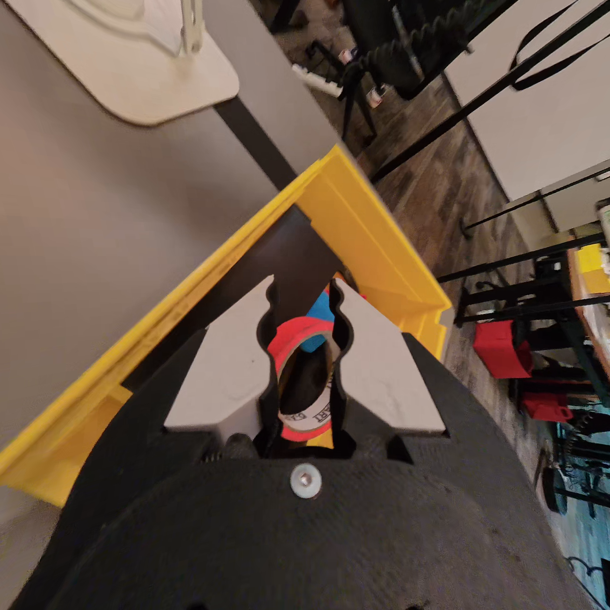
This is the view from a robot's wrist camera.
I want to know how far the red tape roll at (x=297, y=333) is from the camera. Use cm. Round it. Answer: approximately 19 centimetres
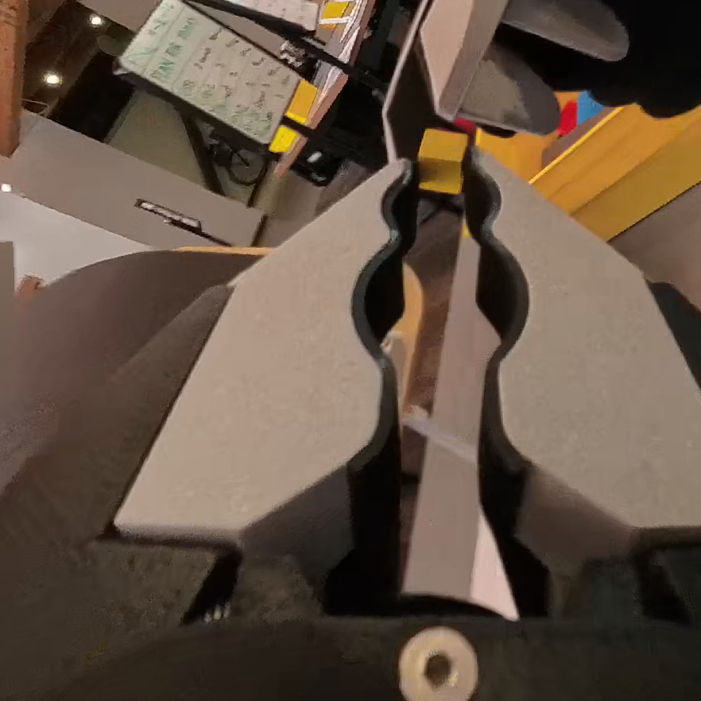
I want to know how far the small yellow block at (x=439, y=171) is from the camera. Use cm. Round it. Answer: approximately 13 centimetres
